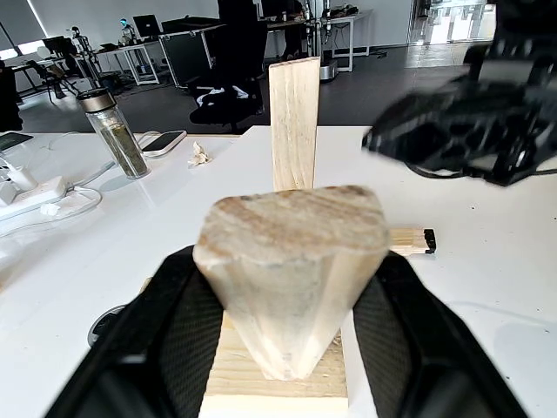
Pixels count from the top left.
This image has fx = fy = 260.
Pixel (212, 246) appears at a camera distance of 66 millimeters.
Pixel (6, 190) appears at a camera distance of 549 millimeters.
The slanted leg at (292, 269) appears at a camera distance of 62 millimeters.
Pixel (278, 331) appears at a camera distance of 85 millimeters.
